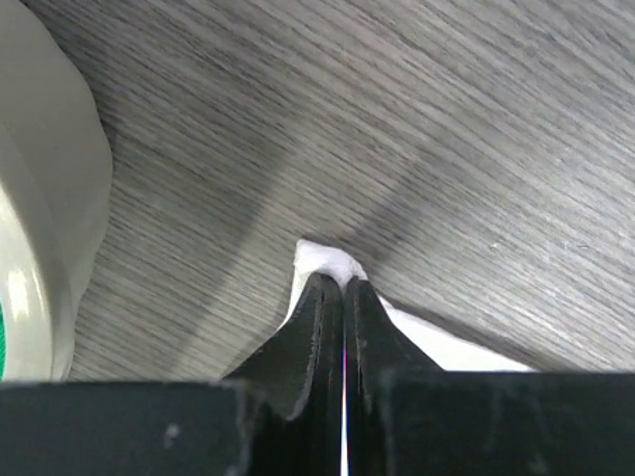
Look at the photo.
**Would you say the spot at 417,278 sits under 0.1 m away from the camera? (Y/N)**
N

**the depth at the white fabric @ 329,259? In m, please. Roughly is fine. Just the number.**
0.15

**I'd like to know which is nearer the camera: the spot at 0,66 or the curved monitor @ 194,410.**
no curved monitor in this image

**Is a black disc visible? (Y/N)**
N

